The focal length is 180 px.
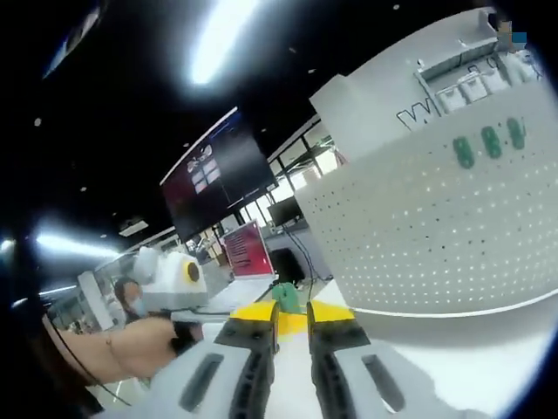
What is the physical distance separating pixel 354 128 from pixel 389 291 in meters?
2.683

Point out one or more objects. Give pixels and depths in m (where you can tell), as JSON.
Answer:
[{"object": "dark wall screen", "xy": [218, 170], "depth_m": 0.660}, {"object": "red laptop screen", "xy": [246, 249], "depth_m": 0.795}, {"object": "hook", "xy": [286, 297]}]

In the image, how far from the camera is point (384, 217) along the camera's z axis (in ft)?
0.973

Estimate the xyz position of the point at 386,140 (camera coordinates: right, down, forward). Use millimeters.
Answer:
(1385, -1054, 2233)

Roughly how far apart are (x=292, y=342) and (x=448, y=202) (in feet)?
1.652

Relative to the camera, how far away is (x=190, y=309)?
0.159 meters

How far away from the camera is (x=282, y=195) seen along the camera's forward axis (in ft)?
18.108

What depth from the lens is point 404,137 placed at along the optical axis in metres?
0.216

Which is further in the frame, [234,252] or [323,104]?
[323,104]

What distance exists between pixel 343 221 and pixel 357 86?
2792mm

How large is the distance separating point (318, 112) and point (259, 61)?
1.433 metres

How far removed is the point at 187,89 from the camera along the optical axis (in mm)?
1505

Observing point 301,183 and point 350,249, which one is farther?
point 301,183

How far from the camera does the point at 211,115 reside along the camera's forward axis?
7.278 ft

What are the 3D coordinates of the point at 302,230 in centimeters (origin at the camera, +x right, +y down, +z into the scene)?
(17.7, 20.5, 247.0)

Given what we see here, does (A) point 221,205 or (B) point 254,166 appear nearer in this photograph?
(B) point 254,166

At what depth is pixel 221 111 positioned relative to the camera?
223.5 cm

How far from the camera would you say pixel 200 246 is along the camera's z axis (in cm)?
457.0
